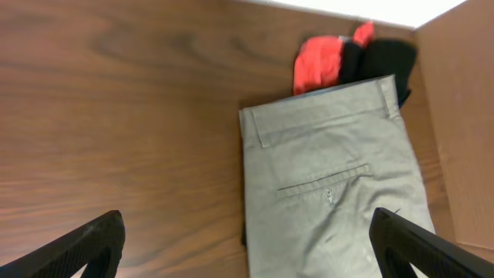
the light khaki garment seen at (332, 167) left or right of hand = right
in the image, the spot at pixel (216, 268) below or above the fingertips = below
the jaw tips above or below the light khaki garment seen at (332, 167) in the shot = below
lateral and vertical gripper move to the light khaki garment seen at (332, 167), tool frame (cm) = 10.8 to the right; 9.2 down
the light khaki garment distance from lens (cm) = 31.4
